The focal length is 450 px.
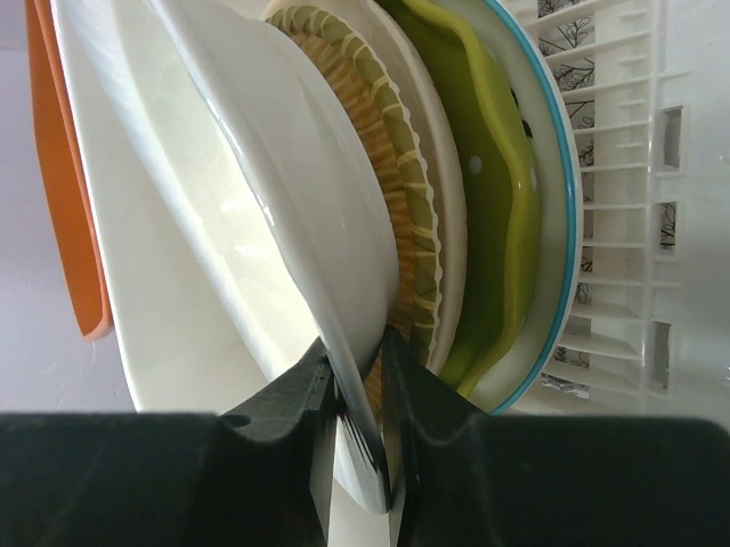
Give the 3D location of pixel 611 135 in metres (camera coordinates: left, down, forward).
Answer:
(-0.092, -0.054, 0.165)

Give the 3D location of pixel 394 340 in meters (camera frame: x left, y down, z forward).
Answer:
(-0.008, 0.017, 0.125)

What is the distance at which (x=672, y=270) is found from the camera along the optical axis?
16.1cm

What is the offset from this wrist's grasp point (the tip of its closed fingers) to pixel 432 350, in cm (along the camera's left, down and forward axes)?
(-2.4, 0.5, 0.3)

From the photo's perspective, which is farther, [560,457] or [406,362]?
[406,362]

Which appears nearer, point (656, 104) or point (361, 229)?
point (361, 229)

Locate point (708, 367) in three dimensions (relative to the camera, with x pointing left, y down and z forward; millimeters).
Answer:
(-124, 32, 160)

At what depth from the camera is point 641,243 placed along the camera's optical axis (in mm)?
165

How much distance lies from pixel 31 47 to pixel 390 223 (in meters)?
0.456

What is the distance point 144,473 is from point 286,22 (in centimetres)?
17.3

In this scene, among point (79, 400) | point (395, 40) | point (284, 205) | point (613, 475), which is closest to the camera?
point (613, 475)

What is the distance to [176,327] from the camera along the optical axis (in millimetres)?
303

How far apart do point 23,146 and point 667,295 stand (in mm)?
847

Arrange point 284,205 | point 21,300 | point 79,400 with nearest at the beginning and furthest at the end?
point 284,205
point 21,300
point 79,400

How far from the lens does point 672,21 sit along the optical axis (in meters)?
0.148

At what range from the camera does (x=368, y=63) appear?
14.1 cm

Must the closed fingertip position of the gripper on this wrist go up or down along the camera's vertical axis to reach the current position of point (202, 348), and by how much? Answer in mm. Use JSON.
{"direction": "down", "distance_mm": 29}

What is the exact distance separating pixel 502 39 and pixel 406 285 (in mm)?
82

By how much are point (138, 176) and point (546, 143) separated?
0.819 feet

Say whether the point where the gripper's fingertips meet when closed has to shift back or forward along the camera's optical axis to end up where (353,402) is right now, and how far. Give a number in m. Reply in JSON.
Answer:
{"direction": "back", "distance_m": 0.043}

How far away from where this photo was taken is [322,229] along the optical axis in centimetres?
11.2

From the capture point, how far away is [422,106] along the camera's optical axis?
143mm

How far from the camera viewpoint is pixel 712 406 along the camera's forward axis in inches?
6.36

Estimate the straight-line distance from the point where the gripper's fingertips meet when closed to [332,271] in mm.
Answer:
42

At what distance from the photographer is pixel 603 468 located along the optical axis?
3.1cm

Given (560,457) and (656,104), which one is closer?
(560,457)

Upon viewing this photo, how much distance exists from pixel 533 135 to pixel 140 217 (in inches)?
9.73
